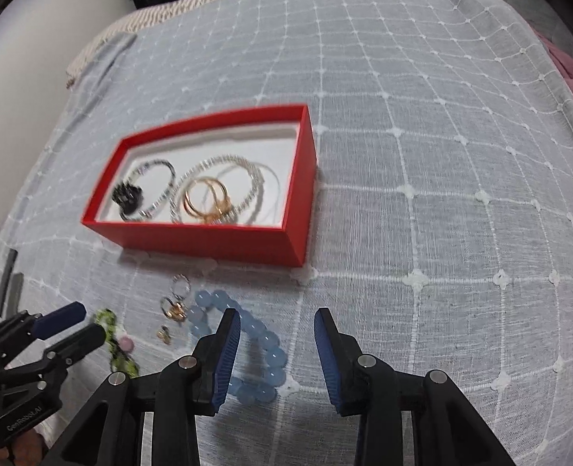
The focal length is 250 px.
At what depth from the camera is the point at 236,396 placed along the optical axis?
121 mm

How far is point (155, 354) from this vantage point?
14.4 cm

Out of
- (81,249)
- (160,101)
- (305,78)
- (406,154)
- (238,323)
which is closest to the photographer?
(238,323)

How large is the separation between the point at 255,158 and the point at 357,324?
0.124 m

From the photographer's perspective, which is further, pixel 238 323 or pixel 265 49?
pixel 265 49

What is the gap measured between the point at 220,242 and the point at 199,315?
5.8 centimetres

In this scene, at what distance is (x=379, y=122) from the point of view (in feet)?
0.688

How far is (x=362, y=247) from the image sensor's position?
0.154 m

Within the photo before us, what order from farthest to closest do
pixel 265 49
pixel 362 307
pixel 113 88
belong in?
1. pixel 113 88
2. pixel 265 49
3. pixel 362 307

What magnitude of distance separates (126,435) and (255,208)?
5.10 inches

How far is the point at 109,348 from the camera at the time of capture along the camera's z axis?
14.8 centimetres

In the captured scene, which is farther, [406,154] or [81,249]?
[81,249]

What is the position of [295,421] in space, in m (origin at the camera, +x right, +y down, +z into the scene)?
(0.006, 0.106, 0.108)

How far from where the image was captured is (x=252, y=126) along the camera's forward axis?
0.163 m

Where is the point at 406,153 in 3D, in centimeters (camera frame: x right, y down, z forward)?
(10.4, -7.1, 18.6)

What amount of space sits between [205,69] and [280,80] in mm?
204

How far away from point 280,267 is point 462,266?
0.410 feet

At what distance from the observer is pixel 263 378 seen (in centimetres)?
12.4

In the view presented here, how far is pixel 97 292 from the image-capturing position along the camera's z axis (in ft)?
0.585

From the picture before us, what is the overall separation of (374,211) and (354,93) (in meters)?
0.166

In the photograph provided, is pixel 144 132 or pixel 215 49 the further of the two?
pixel 215 49

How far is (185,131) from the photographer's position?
17.6 centimetres

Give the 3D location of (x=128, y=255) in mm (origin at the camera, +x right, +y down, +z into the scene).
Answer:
(-146, 18, 192)
